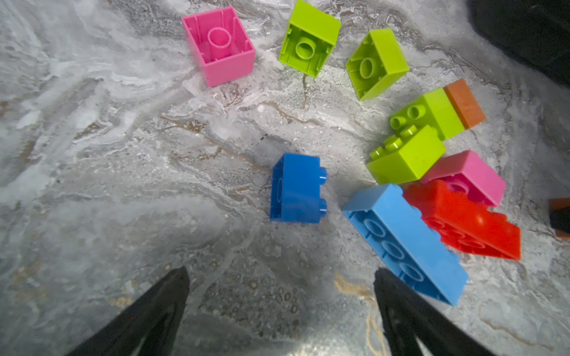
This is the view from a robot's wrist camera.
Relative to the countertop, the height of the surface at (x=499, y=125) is 0.0 inches.
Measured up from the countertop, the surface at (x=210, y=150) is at 0.0 inches.
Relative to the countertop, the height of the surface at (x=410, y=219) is 1.3 inches.
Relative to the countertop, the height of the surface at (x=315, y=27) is 1.2 inches.
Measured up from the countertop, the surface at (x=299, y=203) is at 1.3 inches.
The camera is 4.9 inches above the countertop.
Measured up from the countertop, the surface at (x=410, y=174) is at 1.2 inches.
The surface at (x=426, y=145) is 1.3 inches above the countertop.
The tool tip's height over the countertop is 0.9 inches.
